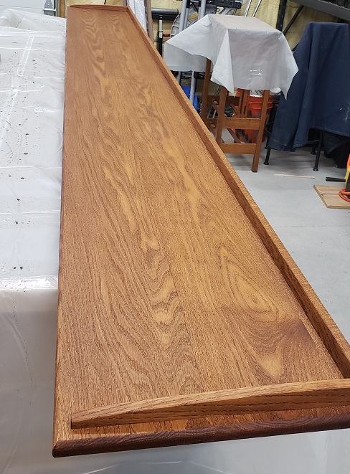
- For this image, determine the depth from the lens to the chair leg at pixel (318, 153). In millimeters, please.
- Estimated at 4919 mm.
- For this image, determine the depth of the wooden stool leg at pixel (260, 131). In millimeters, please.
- Estimated at 4812 mm.
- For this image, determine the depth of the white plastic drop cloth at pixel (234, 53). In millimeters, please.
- Estimated at 4541 mm.
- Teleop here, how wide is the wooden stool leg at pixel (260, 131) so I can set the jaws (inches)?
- I'd put it at 1.5 in.
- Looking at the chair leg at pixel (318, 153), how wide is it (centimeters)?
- Roughly 2.4 cm.
